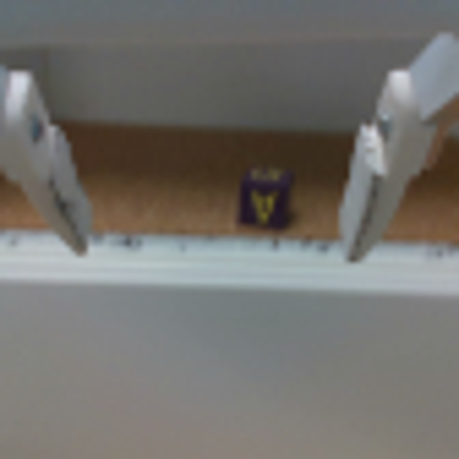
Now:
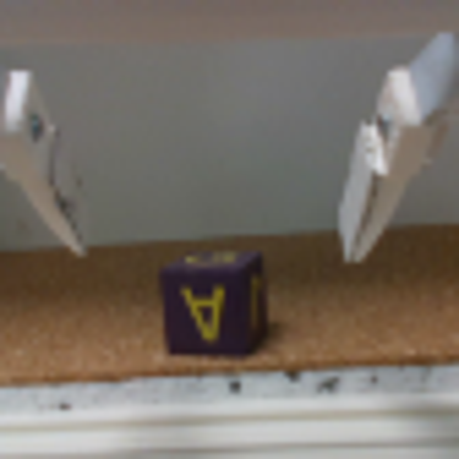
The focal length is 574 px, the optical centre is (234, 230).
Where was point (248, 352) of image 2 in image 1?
[282, 226]
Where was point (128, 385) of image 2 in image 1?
[219, 239]
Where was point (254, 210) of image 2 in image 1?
[260, 108]
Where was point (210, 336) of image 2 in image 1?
[264, 217]
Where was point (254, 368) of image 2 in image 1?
[287, 237]
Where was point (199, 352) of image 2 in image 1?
[256, 225]
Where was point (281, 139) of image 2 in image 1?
[289, 55]
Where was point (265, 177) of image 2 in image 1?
[272, 84]
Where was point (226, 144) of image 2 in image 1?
[246, 54]
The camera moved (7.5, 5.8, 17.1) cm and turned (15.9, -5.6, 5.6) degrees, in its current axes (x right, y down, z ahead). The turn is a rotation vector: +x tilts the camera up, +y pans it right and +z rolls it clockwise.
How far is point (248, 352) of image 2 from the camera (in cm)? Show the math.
Match in image 1: (282, 226)
Lens distortion: small
Without the rotation = (282, 226) rotated by (-15.9, 5.6, -5.6) degrees = (350, 382)
Disparity in x = 350 − 248 = 102 px
Pixels from centre = 350 − 234 = 116 px
Depth = (focal length × move right − pixels from centre × move ahead) / disparity = (574 × 7.5 − 116 × 17.1) / 102 = (4305 − 1983.6) / 102 = 2321.4 / 102 = 22.8 cm
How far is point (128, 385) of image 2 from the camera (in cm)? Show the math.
Match in image 1: (219, 239)
Lens distortion: small
Without the rotation = (219, 239) rotated by (-15.9, 5.6, -5.6) degrees = (285, 402)
Disparity in x = 285 − 128 = 157 px
Pixels from centre = 285 − 234 = 51 px
Depth = (focal length × move right − pixels from centre × move ahead) / disparity = (574 × 7.5 − 51 × 17.1) / 157 = (4305 − 872.1) / 157 = 3432.9 / 157 = 21.9 cm
